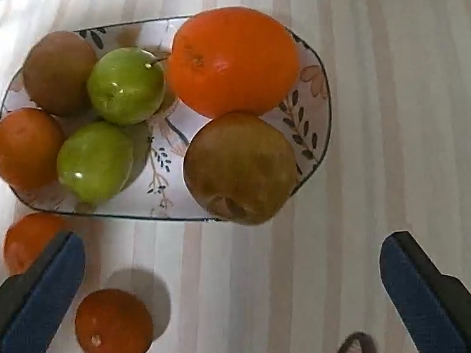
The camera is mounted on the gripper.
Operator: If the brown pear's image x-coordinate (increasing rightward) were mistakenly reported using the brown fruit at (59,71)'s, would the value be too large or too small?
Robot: Too small
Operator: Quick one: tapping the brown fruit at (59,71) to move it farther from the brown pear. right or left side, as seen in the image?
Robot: Right
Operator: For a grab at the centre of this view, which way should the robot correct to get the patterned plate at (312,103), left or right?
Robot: Right
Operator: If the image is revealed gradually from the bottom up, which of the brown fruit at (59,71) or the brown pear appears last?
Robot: The brown fruit
